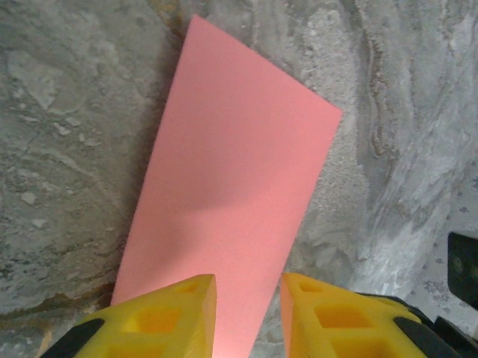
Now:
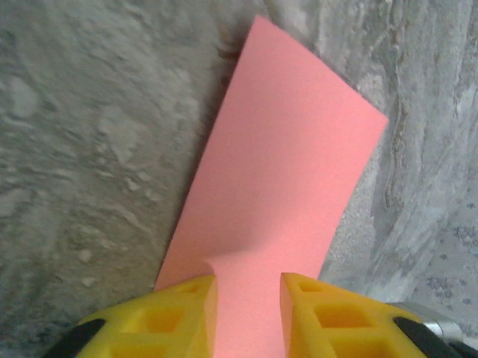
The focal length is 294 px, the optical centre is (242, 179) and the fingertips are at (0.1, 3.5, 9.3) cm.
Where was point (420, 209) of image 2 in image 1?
[423, 158]
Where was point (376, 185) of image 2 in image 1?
[358, 131]
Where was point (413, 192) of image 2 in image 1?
[409, 138]
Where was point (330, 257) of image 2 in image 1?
[315, 207]
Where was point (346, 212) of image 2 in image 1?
[325, 160]
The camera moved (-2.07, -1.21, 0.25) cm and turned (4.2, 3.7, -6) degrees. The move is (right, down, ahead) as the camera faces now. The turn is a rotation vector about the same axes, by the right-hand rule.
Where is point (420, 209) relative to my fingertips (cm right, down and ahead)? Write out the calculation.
Same point in image 1: (423, 158)
Lens distortion: small
Without the rotation = (423, 158) rotated by (-4.2, -3.7, 6) degrees = (398, 197)
Disparity in x = 398 − 420 = -22 px
Pixels from centre = 398 − 242 = 156 px
Depth = (focal length × move right − pixels from centre × move ahead) / disparity = (294 × (-2.07) − 156 × 0.25) / (-22) = (-608.58 − 39) / (-22) = -647.58 / (-22) = 29.4 cm
Right of the camera ≈ 18.0 cm
Down from the camera ≈ 3.0 cm
From the fingertips = (right, down, depth) − fingertips = (18.0, 3.0, 29.4) − (0.1, 3.5, 9.3) = (17.9, -0.5, 20.1) cm
If I closed now, would that point be between the fingertips? no
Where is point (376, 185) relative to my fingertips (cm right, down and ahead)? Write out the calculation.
Same point in image 1: (358, 131)
Lens distortion: small
Without the rotation = (358, 131) rotated by (-4.2, -3.7, 6) degrees = (339, 165)
Disparity in x = 339 − 376 = -37 px
Pixels from centre = 339 − 242 = 97 px
Depth = (focal length × move right − pixels from centre × move ahead) / disparity = (294 × (-2.07) − 97 × 0.25) / (-37) = (-608.58 − 24.25) / (-37) = -632.83 / (-37) = 17.1 cm
Right of the camera = (x − centre x) × depth / focal length = (376 − 242) × 17.1 / 294 = 7.8 cm
Down from the camera = (y − centre y) × depth / focal length = (185 − 179) × 17.1 / 294 = 0.3 cm
From the fingertips = (right, down, depth) − fingertips = (7.8, 0.3, 17.1) − (0.1, 3.5, 9.3) = (7.7, -3.2, 7.8) cm
If I closed now, would that point be between the fingertips? no
